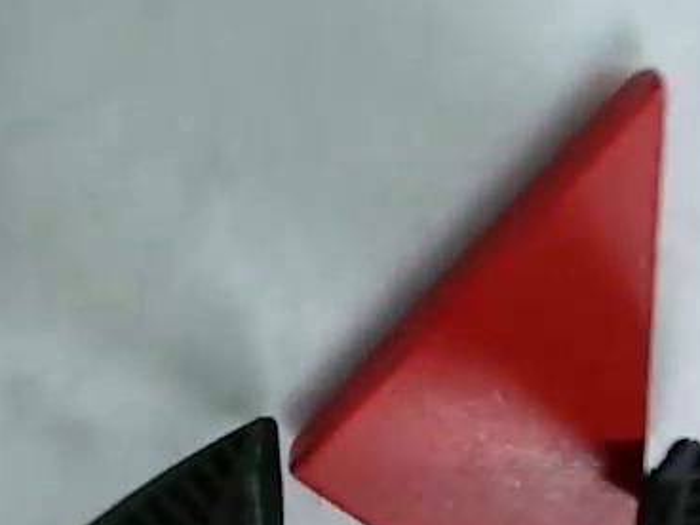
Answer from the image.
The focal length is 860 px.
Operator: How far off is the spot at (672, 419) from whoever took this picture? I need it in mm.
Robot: 139 mm.
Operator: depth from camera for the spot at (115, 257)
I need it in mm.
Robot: 125 mm.
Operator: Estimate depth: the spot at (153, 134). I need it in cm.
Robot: 11.9 cm.
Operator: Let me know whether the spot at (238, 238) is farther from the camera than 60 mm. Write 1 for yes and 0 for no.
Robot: 1
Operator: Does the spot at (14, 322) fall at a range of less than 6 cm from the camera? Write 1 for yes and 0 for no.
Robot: 0
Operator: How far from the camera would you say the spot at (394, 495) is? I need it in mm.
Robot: 131 mm.
